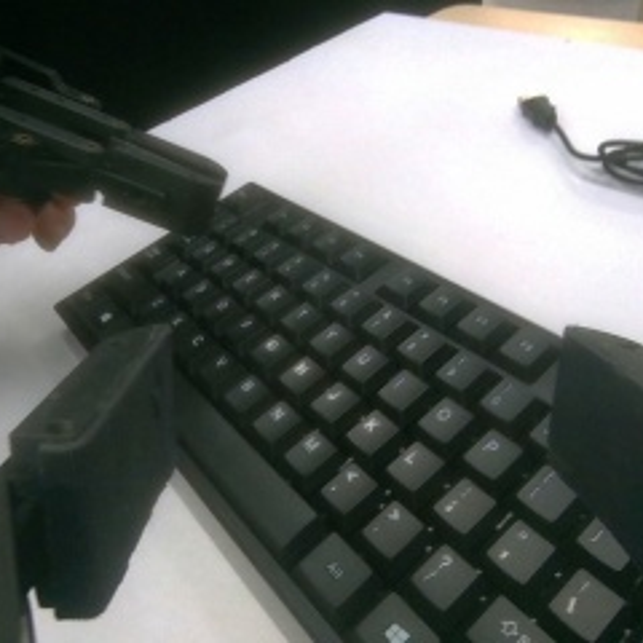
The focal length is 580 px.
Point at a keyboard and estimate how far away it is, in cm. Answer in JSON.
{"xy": [368, 381], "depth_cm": 20.6}
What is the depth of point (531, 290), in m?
0.252
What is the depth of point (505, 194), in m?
0.307
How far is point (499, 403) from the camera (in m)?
0.186
